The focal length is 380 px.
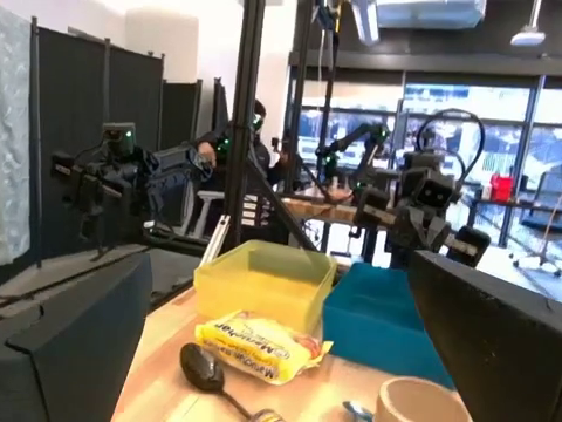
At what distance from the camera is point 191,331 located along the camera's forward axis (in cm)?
52.6

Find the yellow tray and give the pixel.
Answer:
(265, 283)

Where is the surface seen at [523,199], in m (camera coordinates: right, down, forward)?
(2.605, -0.120, 4.267)

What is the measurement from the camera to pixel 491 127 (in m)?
4.406

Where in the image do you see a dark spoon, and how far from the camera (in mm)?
[204,367], 407 mm

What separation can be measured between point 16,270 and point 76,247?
0.711 metres

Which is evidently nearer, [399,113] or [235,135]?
[235,135]

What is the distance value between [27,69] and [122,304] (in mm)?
3004

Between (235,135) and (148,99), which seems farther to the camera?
(148,99)

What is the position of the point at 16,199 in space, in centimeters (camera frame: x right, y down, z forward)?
(-177.3, -7.4, 241.8)

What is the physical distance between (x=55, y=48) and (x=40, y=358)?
3196mm

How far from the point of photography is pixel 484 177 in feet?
14.411

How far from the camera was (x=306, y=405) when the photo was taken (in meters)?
0.408

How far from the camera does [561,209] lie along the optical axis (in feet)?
13.721

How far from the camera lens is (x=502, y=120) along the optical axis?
4351mm

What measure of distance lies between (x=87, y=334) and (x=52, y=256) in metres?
3.372

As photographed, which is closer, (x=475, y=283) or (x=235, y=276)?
(x=475, y=283)

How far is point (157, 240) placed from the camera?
903 millimetres

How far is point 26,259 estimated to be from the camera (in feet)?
8.468
